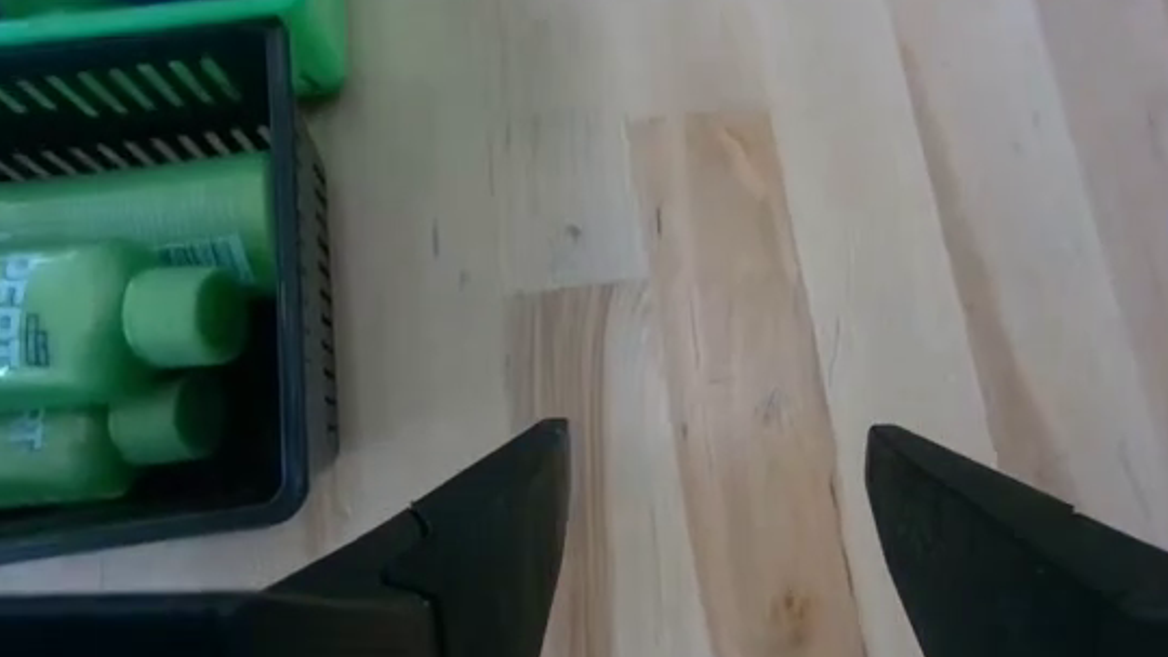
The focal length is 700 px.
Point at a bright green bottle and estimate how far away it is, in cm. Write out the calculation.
Location: (81, 318)
Endpoints: (95, 246), (106, 403)
Size in the image = sqrt((106 - 95)**2 + (403 - 246)**2) = 157 px
Real size ~ 3.4 cm
Depth = focal length * real size / size in the image = 700 * 3.4 / 157 = 15.2 cm
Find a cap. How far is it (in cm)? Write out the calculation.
Location: (182, 301)
Endpoints: (183, 269), (183, 366)
Size in the image = 366 - 269 = 97 px
Real size ~ 2.1 cm
Depth = focal length * real size / size in the image = 700 * 2.1 / 97 = 15.2 cm
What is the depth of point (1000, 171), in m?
0.207
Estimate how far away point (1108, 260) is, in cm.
20.3
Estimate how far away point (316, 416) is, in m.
0.157
